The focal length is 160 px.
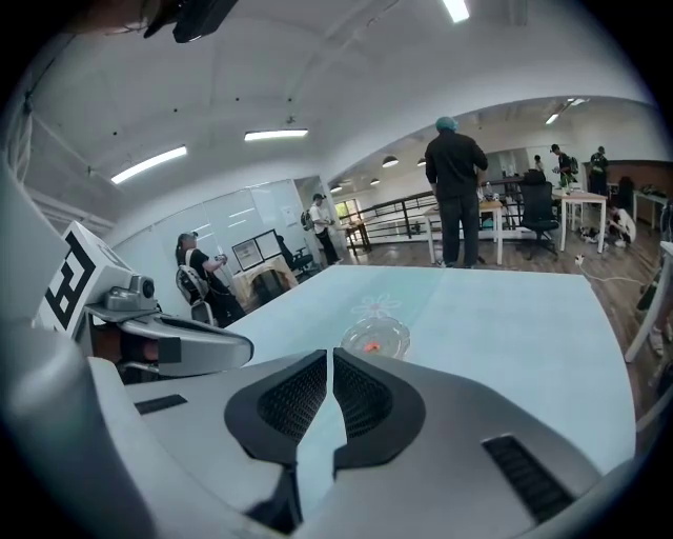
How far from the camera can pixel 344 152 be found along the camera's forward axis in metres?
3.09

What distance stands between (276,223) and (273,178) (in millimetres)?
1027

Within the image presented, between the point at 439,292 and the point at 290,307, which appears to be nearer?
the point at 439,292

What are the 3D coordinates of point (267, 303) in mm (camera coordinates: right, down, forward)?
(-353, 175, 790)

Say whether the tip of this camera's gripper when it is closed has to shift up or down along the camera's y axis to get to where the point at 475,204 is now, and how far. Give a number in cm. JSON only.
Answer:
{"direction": "up", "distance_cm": 70.1}

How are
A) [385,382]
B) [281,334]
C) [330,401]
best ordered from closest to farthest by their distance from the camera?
[385,382], [330,401], [281,334]

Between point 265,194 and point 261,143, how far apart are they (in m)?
1.21

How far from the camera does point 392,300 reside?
48.6 cm

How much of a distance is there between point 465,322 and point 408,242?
10.870 feet

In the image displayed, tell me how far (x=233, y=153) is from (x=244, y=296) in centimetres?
294.6

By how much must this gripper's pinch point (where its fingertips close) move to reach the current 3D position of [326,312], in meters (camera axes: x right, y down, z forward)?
(-0.023, 0.096, 0.452)

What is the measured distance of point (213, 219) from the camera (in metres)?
2.58

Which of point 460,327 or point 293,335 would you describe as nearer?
point 460,327

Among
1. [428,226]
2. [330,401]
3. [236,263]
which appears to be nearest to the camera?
[330,401]

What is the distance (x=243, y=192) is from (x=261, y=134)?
1.27m

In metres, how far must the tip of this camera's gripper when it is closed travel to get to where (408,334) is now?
0.28

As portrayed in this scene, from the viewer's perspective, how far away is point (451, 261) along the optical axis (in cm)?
157.1

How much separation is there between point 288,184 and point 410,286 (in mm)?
3672

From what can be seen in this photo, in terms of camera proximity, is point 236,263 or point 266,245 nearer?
point 266,245

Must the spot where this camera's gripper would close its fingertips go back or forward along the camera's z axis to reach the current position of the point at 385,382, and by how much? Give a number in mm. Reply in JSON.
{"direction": "back", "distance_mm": 30}

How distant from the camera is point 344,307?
21.43 inches

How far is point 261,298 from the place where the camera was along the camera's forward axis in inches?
111.73

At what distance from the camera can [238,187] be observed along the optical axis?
2.74m

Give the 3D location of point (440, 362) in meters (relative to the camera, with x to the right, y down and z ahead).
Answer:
(0.198, 0.174, 0.243)

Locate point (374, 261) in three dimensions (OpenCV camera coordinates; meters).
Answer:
(0.740, -0.163, 2.889)

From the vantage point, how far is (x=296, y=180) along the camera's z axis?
3.41 m

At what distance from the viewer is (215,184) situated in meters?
2.48
